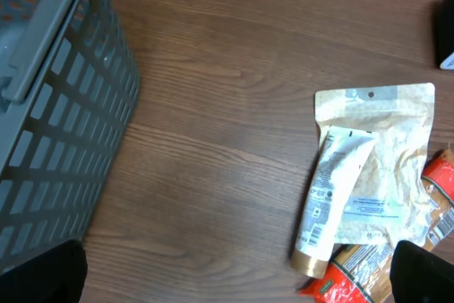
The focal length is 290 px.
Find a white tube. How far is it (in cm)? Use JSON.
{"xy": [347, 145], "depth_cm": 40.9}
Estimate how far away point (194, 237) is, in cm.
42.5
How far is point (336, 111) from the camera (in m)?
0.443
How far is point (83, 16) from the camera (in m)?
0.225
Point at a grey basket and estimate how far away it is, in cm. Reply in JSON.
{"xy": [43, 71], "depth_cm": 18.5}
